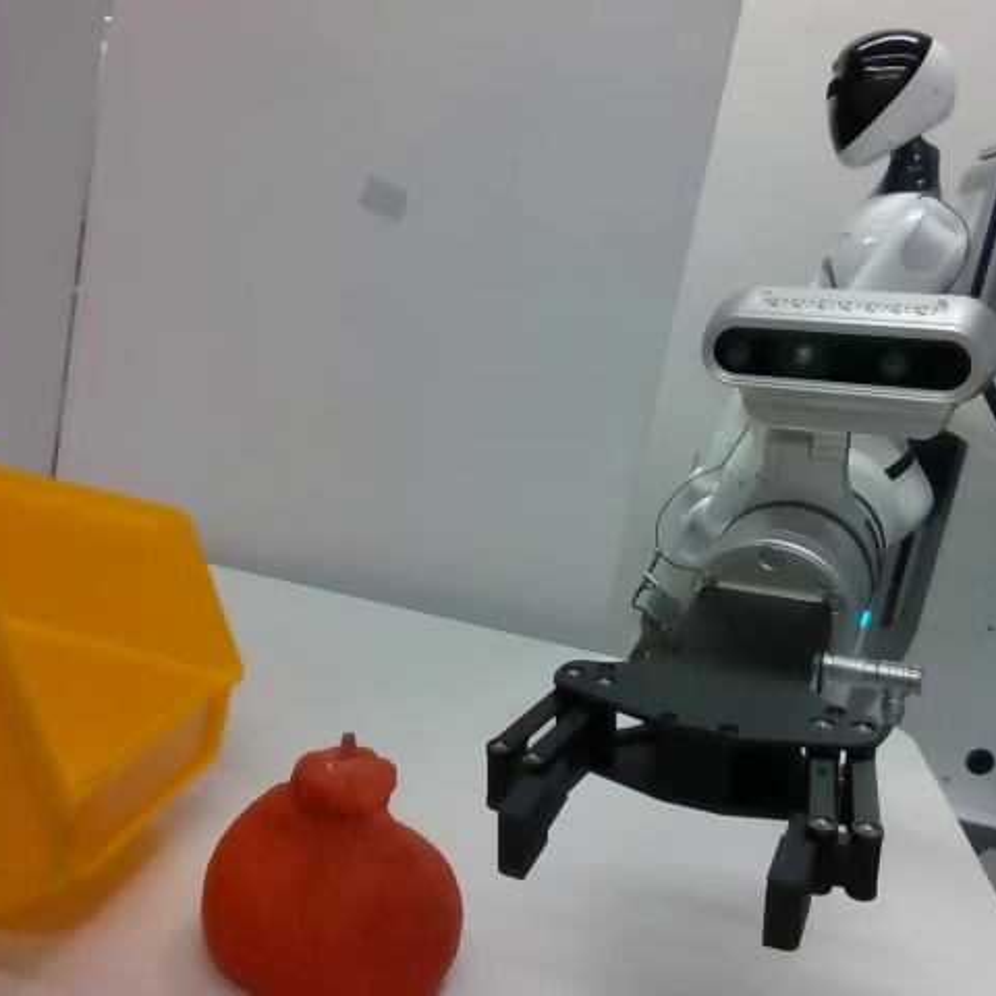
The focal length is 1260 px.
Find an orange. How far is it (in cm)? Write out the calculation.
Location: (333, 899)
Endpoints: (208, 864), (449, 864)
Span in pixels = 449 - 208 = 241 px
True span ≈ 7.9 cm
Distance from the camera = focal length × true span / span in pixels = 1260 × 7.9 / 241 = 41.3 cm
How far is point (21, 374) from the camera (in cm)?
83.4
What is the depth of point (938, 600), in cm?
205.2
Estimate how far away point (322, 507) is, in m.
0.90
